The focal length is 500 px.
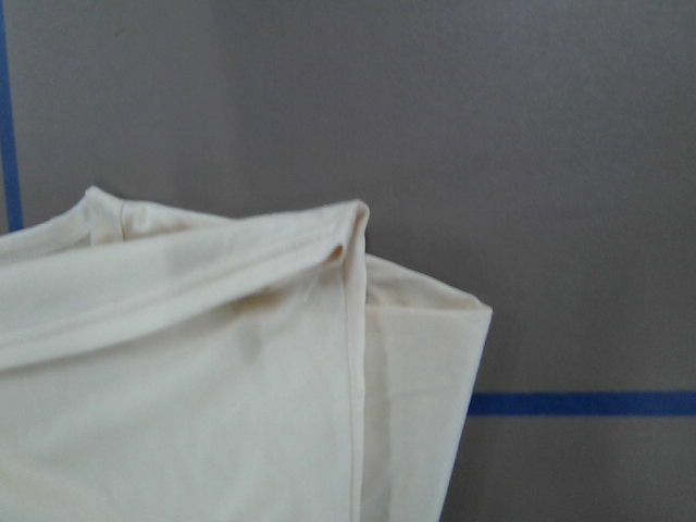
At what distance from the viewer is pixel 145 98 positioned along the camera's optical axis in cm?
24.8

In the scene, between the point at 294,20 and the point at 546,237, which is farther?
the point at 294,20

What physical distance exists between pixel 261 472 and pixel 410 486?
0.069m

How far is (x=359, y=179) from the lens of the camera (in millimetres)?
220

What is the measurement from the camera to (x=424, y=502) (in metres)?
0.205

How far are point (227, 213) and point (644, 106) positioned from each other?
18.0 cm

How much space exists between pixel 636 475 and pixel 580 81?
0.511 ft

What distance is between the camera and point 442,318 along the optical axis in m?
0.205

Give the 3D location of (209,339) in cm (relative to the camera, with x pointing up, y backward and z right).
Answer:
(-3.8, -23.7, -6.6)

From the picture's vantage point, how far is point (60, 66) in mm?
261

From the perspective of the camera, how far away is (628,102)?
7.58 inches

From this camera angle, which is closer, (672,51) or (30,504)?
(672,51)

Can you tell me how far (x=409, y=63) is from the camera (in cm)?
21.4

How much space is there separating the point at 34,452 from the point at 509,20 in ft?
1.020

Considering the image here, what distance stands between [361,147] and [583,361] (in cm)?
12.7

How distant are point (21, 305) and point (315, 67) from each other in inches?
7.71

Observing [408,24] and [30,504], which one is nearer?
[408,24]

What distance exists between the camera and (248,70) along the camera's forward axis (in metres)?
0.233

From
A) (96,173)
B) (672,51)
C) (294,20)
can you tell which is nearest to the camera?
(672,51)

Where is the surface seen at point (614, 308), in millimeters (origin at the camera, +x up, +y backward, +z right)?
(-19, -195, 103)

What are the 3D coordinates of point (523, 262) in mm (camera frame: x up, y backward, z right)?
(-1, -203, 70)

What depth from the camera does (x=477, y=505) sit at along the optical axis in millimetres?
211

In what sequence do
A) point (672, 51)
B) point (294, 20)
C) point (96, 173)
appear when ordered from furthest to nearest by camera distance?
1. point (96, 173)
2. point (294, 20)
3. point (672, 51)
